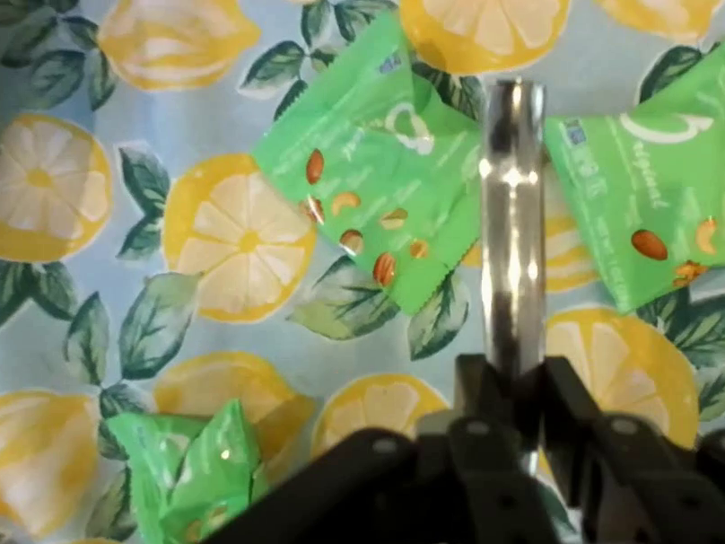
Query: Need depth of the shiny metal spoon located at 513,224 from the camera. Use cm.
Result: About 15.7 cm
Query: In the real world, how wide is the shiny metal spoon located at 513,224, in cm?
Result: About 1.5 cm
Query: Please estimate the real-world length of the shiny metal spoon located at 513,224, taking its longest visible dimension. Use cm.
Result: About 7.2 cm
